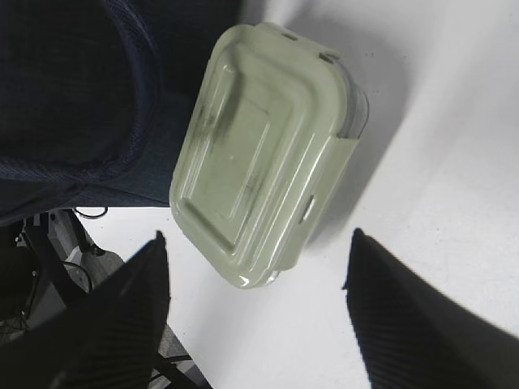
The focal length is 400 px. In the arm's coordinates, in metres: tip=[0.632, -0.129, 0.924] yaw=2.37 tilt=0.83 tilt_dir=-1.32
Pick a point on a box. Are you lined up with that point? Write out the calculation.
Box: at (259, 155)
Going straight down, the gripper lands at: (419, 219)
Error right in the image ≈ -0.064 m
Error up in the image ≈ 0.036 m
Image right, in the arm's axes = (cos(yaw), sin(yaw)) = (cos(2.37), sin(2.37)) = (-0.717, 0.697)
Image up, in the arm's axes = (-sin(yaw), cos(yaw)) = (-0.697, -0.717)
Move = error right × image right + error up × image up = -0.064 × (-0.717, 0.697) + 0.036 × (-0.697, -0.717) = (0.021, -0.070) m
Target = tip + move = (0.632, -0.129) + (0.021, -0.070) = (0.653, -0.199) m
Distance to move = √(0.021² + (-0.070)²) = 0.073 m
Lined up (within 0.02 m)? 0.073 ≥ 0.02, so no
